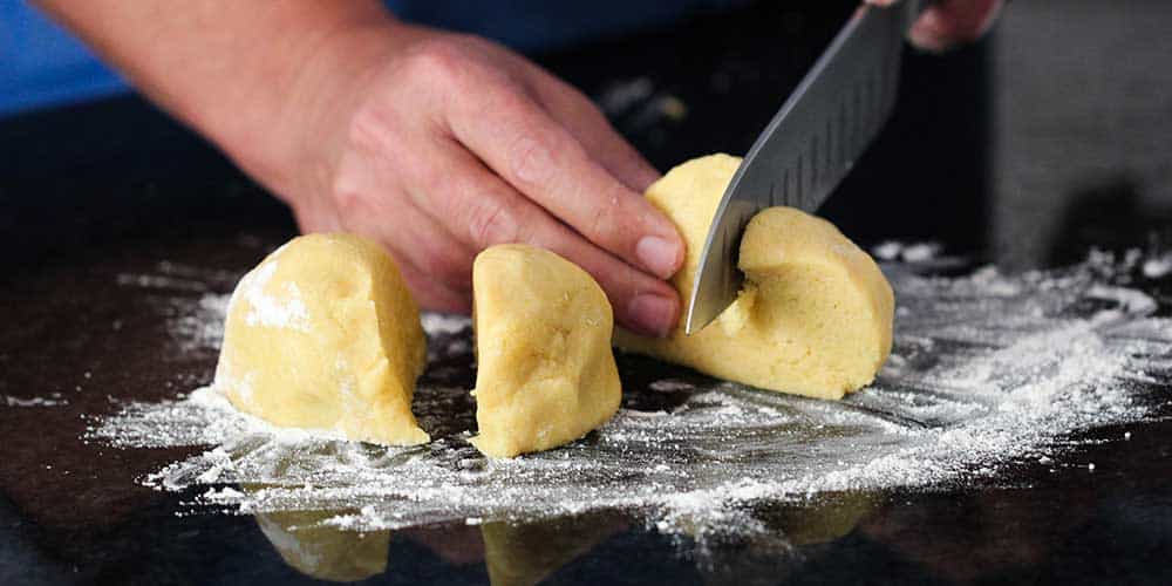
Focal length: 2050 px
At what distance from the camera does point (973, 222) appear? Point (973, 222) lies at roughly 79.9 centimetres from the camera.
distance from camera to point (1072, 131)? From where the picture was taken, point (1072, 131) is about 90.5 centimetres away.
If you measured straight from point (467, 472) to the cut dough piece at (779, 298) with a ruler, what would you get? Point (467, 472) and the cut dough piece at (779, 298) are 11.6 centimetres apart.
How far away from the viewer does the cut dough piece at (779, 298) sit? From where the picture was taken, the cut dough piece at (779, 298) is about 63.5 centimetres away.
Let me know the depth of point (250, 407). Seen from the camera, point (250, 407) lies at a depth of 62.7 centimetres.
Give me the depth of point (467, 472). From the viewpoint of this photo, point (467, 472) is 59.0 centimetres away.
